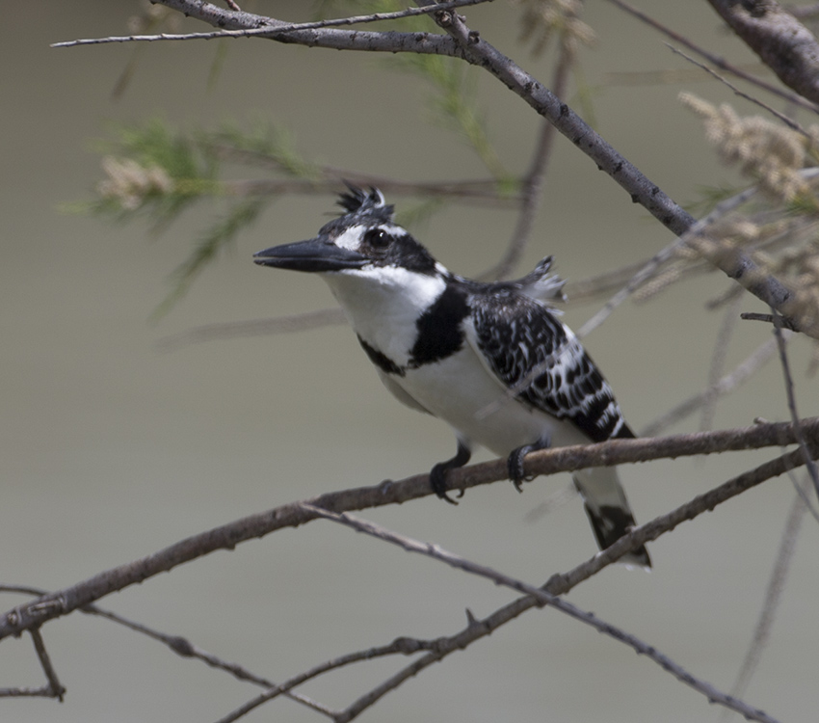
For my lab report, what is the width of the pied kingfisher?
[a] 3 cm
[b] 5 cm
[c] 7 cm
c
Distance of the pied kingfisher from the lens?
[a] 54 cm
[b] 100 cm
a
